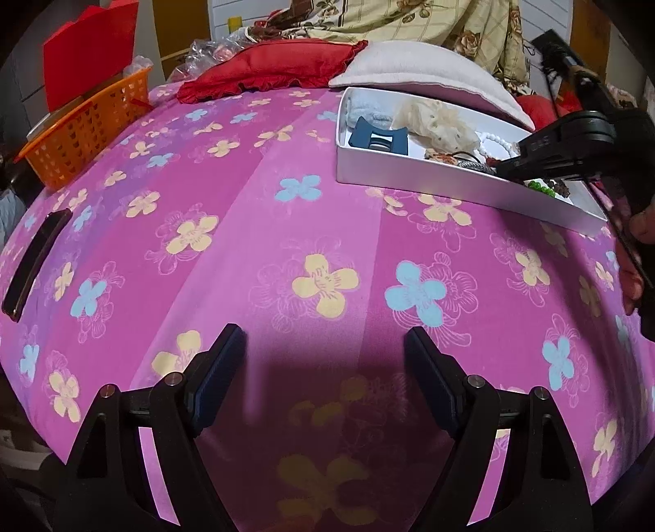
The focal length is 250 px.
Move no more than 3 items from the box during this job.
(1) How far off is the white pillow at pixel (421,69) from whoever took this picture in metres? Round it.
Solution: 0.33m
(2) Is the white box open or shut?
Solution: The white box is open.
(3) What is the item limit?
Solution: 3 items
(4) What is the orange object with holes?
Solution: It is a plastic basket.
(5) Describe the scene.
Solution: A large surface is covered with a pink and purple floral sheet. On it are a white box of small items, an orange basket, pillows and a dark, flat, narrow object. Black gripper jaws reach in from the bottom edge, and a hand beside a black device is at the right.
